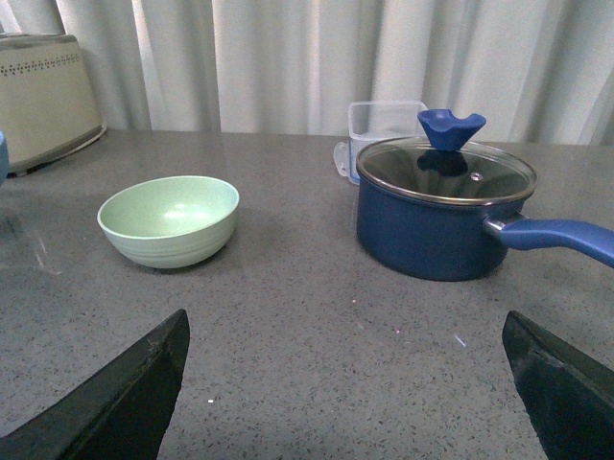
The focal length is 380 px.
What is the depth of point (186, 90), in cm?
77.1
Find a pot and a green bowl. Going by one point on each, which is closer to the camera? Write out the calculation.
Pot: pixel (439, 218), depth ≈ 32.9 cm
Green bowl: pixel (167, 222), depth ≈ 44.0 cm
Compare the depths: 32.9 < 44.0
Answer: pot
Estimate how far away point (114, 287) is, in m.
0.36
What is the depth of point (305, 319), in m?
0.33
